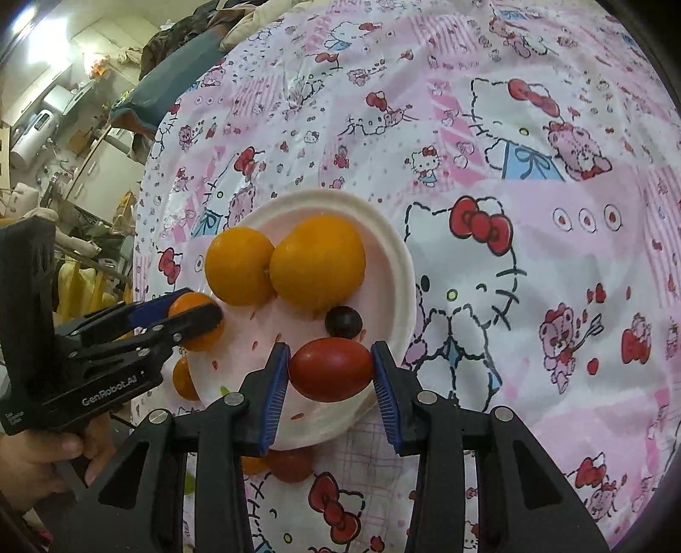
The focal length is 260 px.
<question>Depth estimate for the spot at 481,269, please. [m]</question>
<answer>~0.131 m</answer>
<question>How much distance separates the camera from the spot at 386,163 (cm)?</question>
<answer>~19.3 cm</answer>
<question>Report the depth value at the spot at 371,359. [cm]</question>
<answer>~11.0 cm</answer>
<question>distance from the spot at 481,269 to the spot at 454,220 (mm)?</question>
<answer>~36 mm</answer>
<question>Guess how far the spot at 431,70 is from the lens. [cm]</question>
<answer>~20.3 cm</answer>
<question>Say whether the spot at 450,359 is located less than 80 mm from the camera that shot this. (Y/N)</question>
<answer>N</answer>
